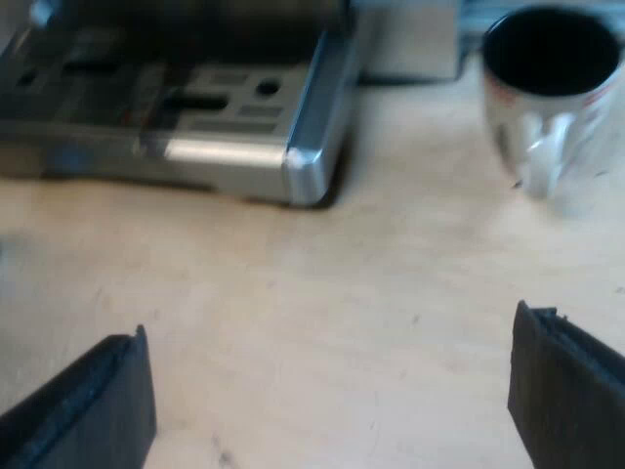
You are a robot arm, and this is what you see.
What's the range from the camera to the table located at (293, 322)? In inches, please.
16.0 in

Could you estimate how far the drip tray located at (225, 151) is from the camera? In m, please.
0.426 m

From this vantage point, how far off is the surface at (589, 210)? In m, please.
0.409 m

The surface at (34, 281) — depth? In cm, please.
46.9 cm

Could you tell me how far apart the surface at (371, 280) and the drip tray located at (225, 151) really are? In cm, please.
13.9 cm

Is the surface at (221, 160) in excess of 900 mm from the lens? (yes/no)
no

